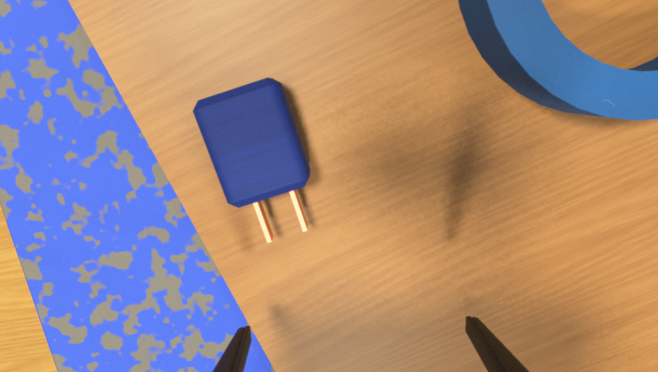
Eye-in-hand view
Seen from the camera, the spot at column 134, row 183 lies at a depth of 16.6 cm.
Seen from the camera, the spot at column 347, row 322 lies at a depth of 17.7 cm.
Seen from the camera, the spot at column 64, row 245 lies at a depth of 17.1 cm.
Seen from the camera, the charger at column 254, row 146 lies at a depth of 14.1 cm.
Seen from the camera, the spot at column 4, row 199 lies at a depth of 16.7 cm.
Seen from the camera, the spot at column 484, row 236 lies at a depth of 17.1 cm.
